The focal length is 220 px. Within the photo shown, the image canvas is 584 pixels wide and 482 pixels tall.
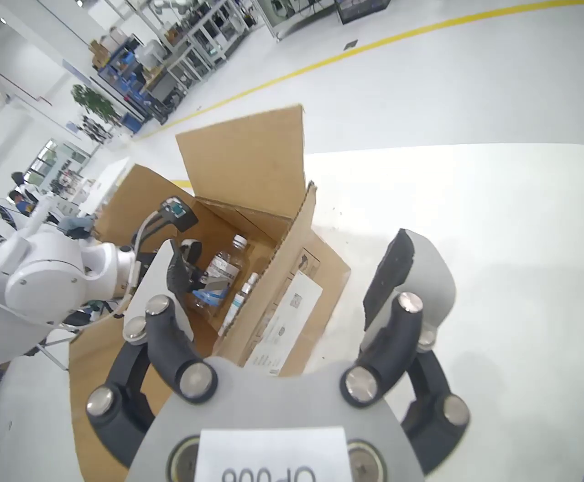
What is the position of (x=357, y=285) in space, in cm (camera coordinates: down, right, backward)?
(8.4, 11.7, -34.8)

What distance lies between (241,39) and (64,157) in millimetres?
4656

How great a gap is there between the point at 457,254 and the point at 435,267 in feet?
0.91

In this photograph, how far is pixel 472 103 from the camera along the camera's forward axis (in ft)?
3.58

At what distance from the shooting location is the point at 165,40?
3.81 m

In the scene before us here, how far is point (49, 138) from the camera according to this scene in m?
4.43

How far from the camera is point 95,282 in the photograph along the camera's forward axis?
0.27m

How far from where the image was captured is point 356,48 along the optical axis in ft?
6.39

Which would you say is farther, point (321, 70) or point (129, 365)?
point (321, 70)

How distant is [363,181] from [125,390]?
449mm

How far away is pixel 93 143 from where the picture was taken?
4.87 metres

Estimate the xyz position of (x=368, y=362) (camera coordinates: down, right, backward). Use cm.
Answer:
(3.8, 2.5, -6.2)

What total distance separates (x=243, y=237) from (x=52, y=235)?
299 mm

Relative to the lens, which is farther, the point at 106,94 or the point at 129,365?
the point at 106,94

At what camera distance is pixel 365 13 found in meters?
2.06

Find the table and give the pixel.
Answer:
(455,191)

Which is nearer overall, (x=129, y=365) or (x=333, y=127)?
(x=129, y=365)

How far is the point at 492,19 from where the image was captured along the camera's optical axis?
126.3cm
